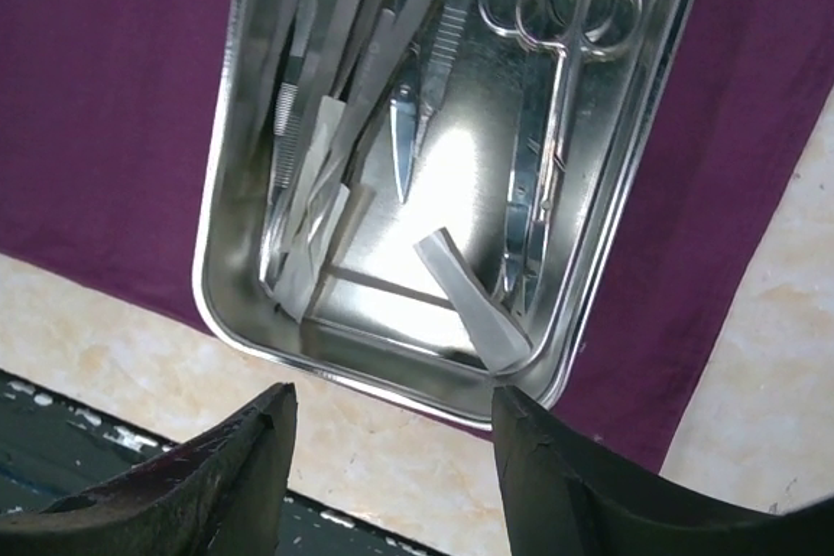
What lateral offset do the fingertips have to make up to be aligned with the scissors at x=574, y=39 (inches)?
2.8 in to the right
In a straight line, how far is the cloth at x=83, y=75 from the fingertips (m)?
0.250 m
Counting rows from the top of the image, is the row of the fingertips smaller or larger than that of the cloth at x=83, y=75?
Larger
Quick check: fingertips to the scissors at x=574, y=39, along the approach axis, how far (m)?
0.149 m
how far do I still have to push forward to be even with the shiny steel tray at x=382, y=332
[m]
0.089 m
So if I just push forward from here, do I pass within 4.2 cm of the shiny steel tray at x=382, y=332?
Nope
